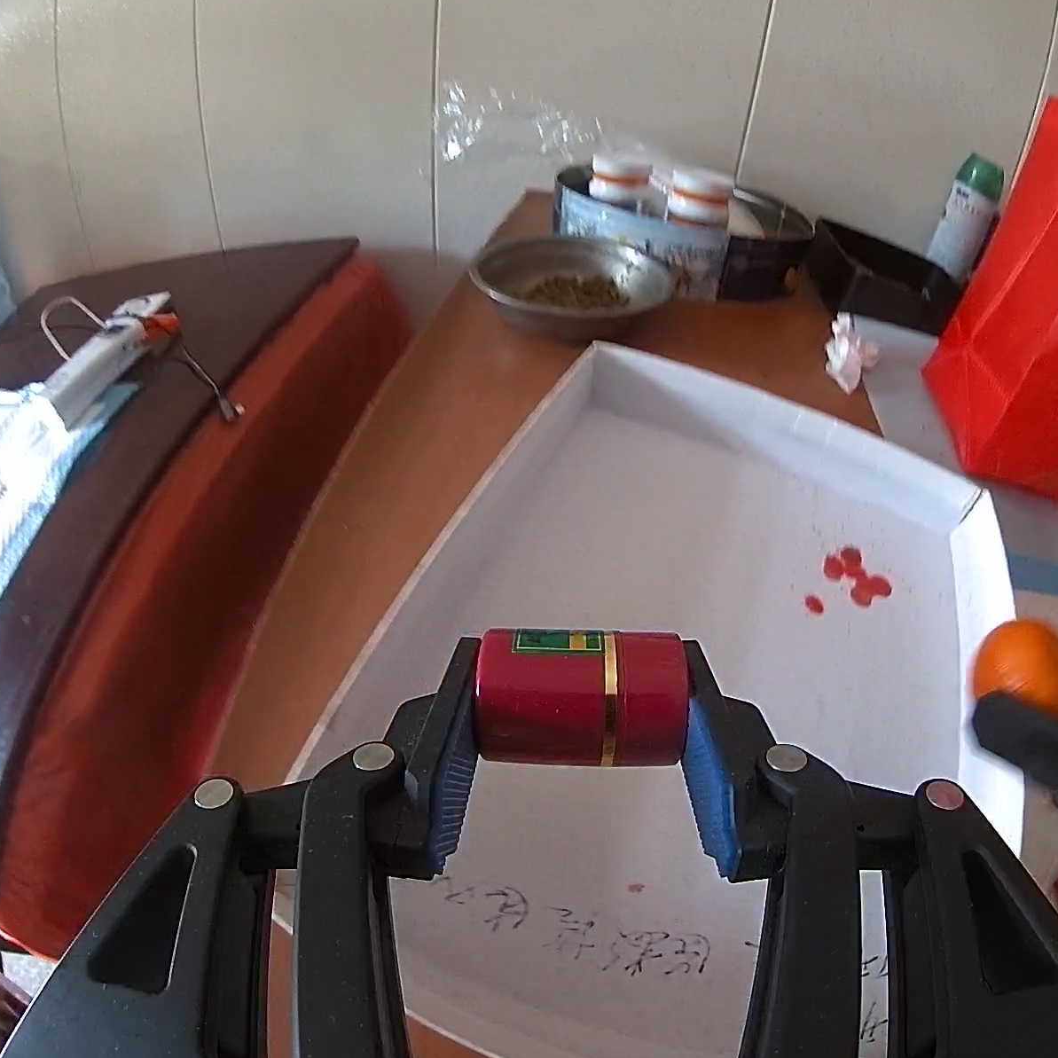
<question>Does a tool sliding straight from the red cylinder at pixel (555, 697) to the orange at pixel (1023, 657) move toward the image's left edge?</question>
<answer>No</answer>
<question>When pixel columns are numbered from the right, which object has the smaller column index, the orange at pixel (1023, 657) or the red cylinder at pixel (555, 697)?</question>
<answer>The orange</answer>
